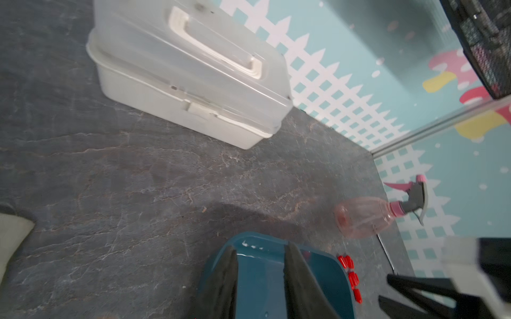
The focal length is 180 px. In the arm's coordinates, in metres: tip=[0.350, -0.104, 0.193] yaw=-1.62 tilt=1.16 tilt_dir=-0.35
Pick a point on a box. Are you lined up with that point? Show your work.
Box: at (324, 276)
Spot straight below the gripper: (175, 271)
Error right in the picture ≈ 0.243 m
Error up in the picture ≈ -0.003 m
Picture right, in the arm's axes = (cos(yaw), sin(yaw)) = (cos(-1.62), sin(-1.62)) = (-0.049, -0.999)
Picture up, in the arm's axes = (-sin(yaw), cos(yaw)) = (0.999, -0.049)
Move = error right × picture right + error up × picture up = 0.243 × (-0.049, -0.999) + (-0.003) × (0.999, -0.049) = (-0.015, -0.243) m
Target = tip + move = (0.350, -0.104) + (-0.015, -0.243) = (0.335, -0.347) m
Distance to move = √((-0.015)² + (-0.243)²) = 0.243 m
Lined up (within 0.02 m)? 0.243 ≥ 0.02, so no
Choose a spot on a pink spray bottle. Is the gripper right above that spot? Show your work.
Pink spray bottle: at (365, 216)
Spot straight below the gripper: (175, 271)
Error right in the picture ≈ 0.363 m
Error up in the picture ≈ 0.104 m
Picture right, in the arm's axes = (cos(yaw), sin(yaw)) = (cos(-1.62), sin(-1.62)) = (-0.049, -0.999)
Picture up, in the arm's axes = (-sin(yaw), cos(yaw)) = (0.999, -0.049)
Move = error right × picture right + error up × picture up = 0.363 × (-0.049, -0.999) + 0.104 × (0.999, -0.049) = (0.086, -0.368) m
Target = tip + move = (0.350, -0.104) + (0.086, -0.368) = (0.436, -0.472) m
Distance to move = √(0.086² + (-0.368)²) = 0.378 m
Lined up (within 0.02 m)? 0.378 ≥ 0.02, so no
